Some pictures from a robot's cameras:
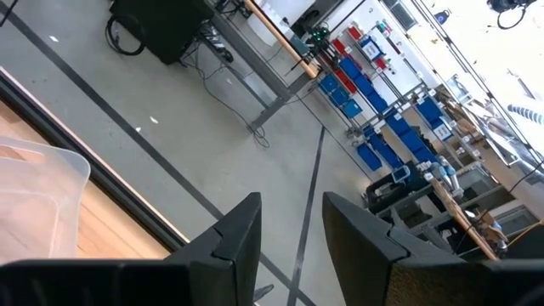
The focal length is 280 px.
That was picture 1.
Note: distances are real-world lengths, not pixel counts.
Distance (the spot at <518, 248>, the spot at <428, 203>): 136 cm.
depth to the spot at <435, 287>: 5 cm.
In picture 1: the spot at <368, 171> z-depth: 496 cm.
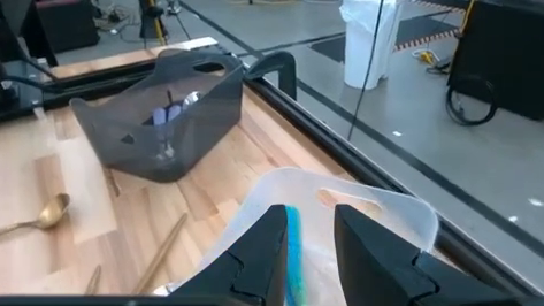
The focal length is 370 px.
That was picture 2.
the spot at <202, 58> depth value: 59 cm.
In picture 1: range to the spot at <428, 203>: 346 cm.
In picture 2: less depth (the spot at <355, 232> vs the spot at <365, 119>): The spot at <355, 232>.
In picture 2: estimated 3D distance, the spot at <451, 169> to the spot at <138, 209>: 169 cm.
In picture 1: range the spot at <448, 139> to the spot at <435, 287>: 524 cm.
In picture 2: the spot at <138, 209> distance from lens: 40 cm.
